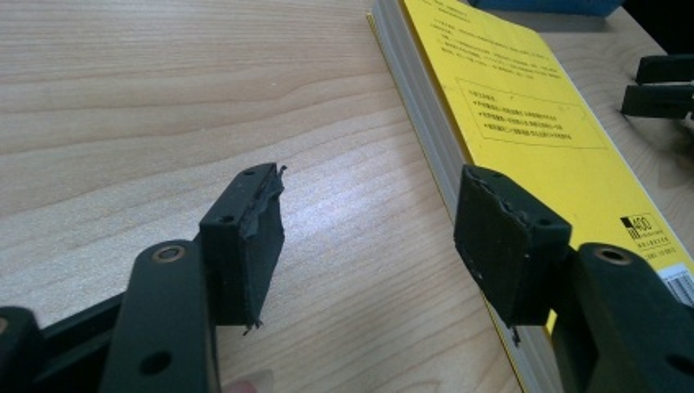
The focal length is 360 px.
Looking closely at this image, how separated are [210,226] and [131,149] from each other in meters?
0.06

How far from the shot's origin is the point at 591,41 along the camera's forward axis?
346mm

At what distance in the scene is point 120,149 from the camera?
0.11 m

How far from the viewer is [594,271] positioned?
64mm

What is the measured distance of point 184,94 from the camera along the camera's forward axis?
131mm

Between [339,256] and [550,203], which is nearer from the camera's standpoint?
[339,256]

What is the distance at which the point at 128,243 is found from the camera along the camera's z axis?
10.1cm

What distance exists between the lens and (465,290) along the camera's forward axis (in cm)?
14.1

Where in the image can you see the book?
(524,123)

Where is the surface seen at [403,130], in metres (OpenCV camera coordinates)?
(0.027, -0.032, 0.171)

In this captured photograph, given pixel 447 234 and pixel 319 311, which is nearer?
pixel 319 311

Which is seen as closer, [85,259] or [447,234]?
[85,259]

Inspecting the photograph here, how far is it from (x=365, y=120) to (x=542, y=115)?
10.7 centimetres

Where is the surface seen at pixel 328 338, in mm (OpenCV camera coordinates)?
(-6, 44, 111)

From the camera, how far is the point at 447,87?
6.34 inches

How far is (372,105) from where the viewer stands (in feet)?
0.56

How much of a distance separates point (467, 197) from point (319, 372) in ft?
0.22

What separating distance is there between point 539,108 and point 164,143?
191 mm
